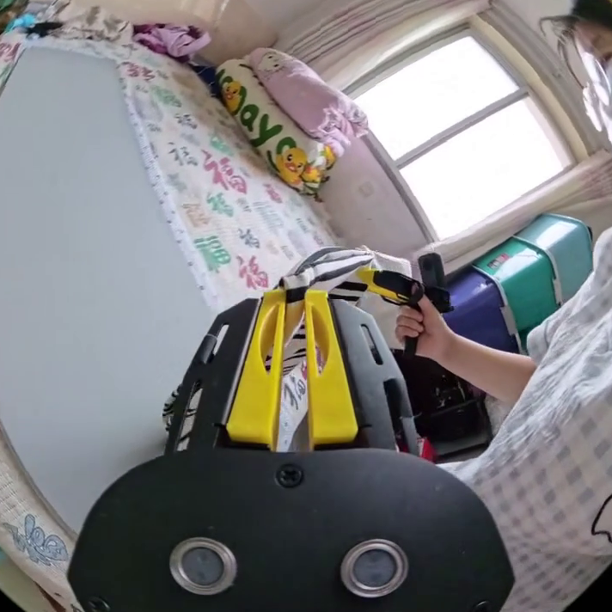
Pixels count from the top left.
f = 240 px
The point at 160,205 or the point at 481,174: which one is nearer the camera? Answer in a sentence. It looks like the point at 160,205 is nearer.
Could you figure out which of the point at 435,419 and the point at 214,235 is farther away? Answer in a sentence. The point at 435,419 is the farther one.
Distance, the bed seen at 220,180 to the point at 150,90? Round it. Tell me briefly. About 46 cm.
